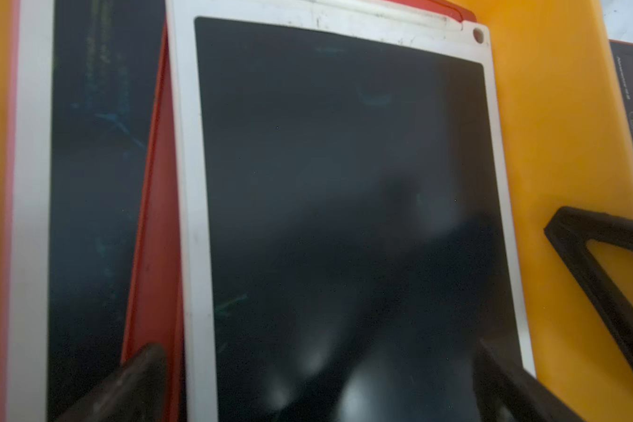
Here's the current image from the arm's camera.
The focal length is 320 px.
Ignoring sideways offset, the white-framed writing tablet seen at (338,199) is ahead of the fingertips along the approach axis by 3.8 cm.
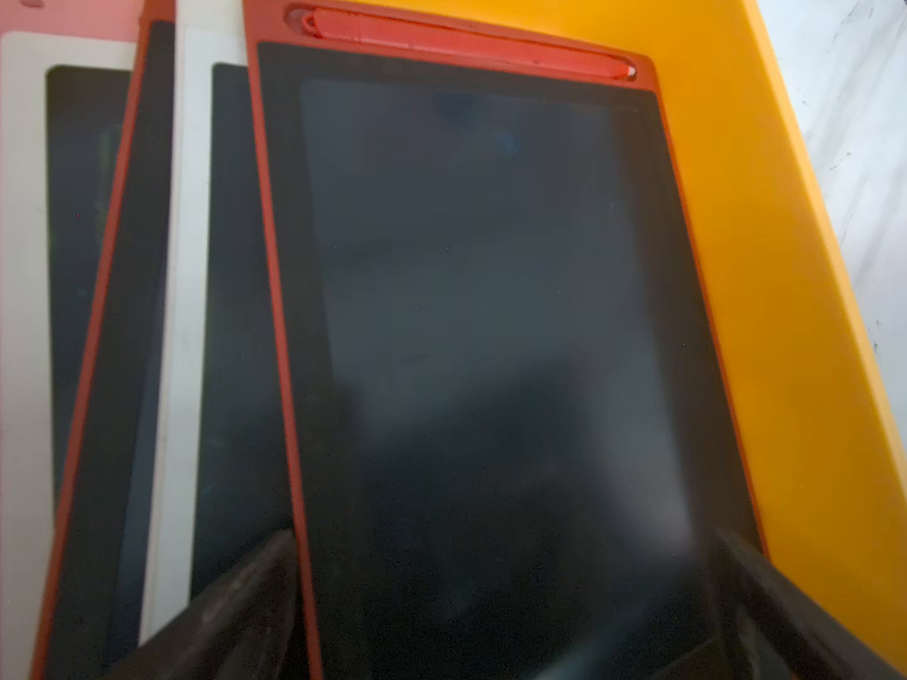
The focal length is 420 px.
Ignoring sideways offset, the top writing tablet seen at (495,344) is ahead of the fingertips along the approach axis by 4.5 cm.
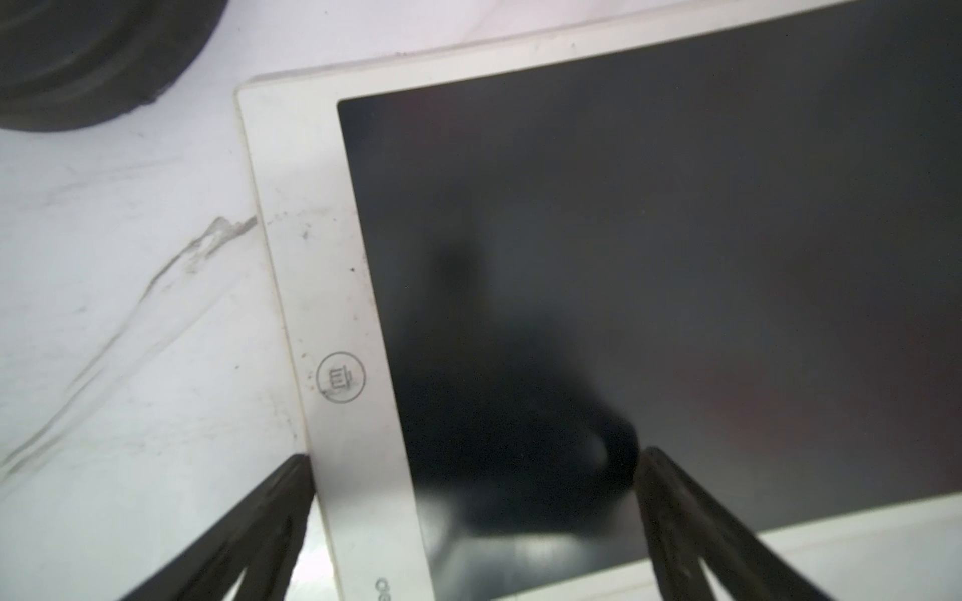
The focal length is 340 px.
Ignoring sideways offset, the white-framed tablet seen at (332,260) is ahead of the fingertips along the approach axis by 2.5 cm.
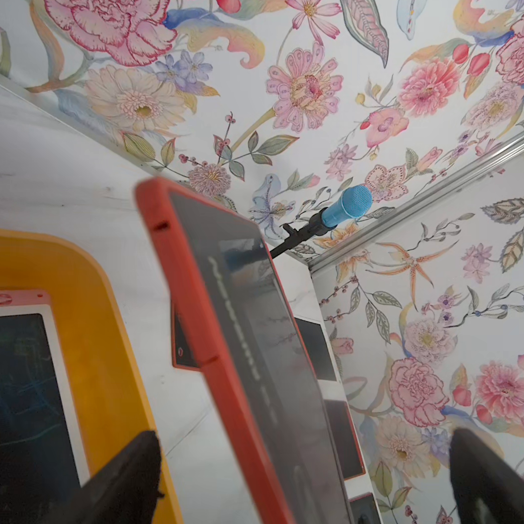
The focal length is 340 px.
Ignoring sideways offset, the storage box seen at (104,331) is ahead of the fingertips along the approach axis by 19.2 cm.
